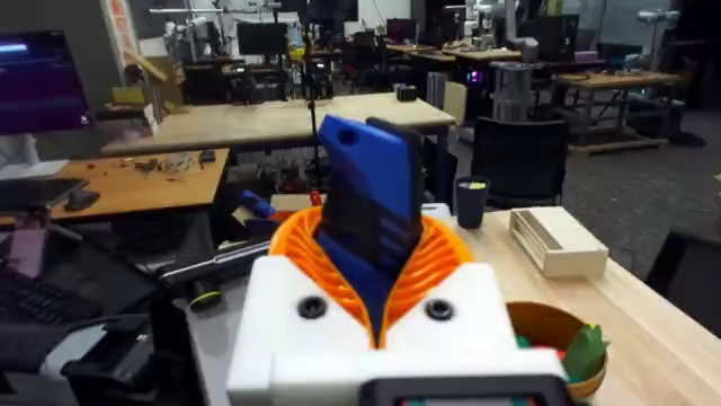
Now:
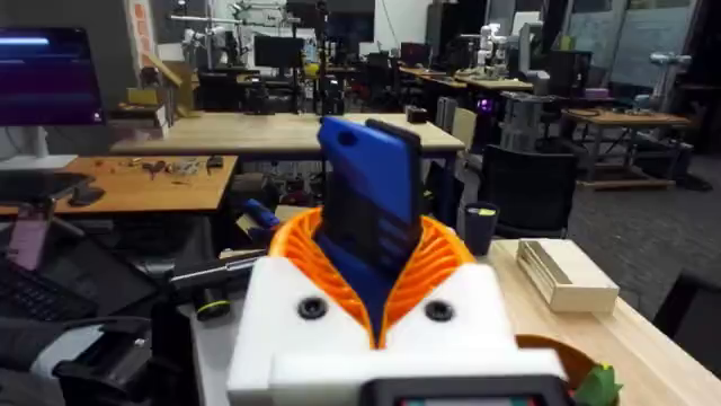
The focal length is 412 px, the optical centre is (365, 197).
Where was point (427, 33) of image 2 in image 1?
[412, 7]
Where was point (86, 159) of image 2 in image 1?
[78, 163]
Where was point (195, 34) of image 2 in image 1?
[176, 27]
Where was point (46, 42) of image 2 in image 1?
[25, 48]
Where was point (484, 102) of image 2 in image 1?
[474, 73]
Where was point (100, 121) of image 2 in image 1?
[88, 124]
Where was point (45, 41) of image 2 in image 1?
[24, 47]
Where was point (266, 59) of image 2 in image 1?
[250, 47]
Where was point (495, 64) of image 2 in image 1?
[482, 35]
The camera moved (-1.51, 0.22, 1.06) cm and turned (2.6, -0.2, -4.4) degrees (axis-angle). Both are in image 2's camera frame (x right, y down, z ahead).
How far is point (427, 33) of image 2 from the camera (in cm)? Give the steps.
In image 1: (412, 7)
Lens distortion: small
With the camera's turn undone = (412, 7) rotated by (-2.6, 0.2, 4.4) degrees = (426, 33)
Shift in x = 426 - 427 = -1 px, too small to triangulate
Depth by eye ≈ 581.8 cm
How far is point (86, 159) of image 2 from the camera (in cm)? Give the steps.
In image 1: (78, 163)
Lens distortion: small
With the camera's turn undone = (78, 163) rotated by (-2.6, 0.2, 4.4) degrees = (84, 160)
Shift in x = 84 - 86 = -2 px, too small to triangulate
Depth by eye ≈ 206.9 cm
